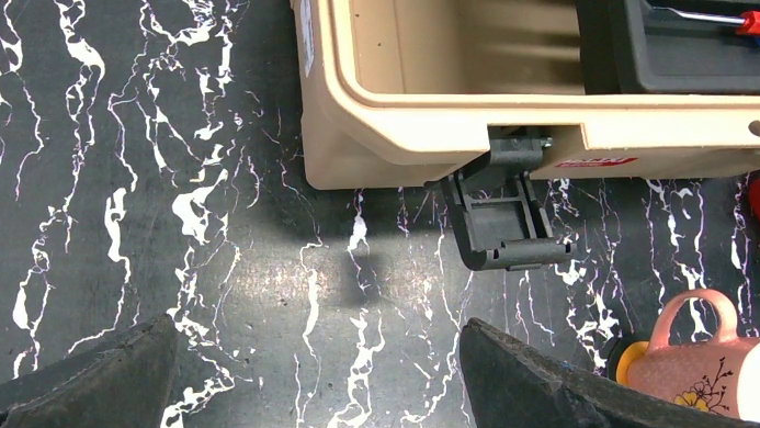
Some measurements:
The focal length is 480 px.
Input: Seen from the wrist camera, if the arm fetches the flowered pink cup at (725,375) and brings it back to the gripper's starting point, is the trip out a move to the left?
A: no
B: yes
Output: A
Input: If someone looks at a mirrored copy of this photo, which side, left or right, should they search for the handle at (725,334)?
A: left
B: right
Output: A
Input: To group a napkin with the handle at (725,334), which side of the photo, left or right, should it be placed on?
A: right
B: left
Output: A
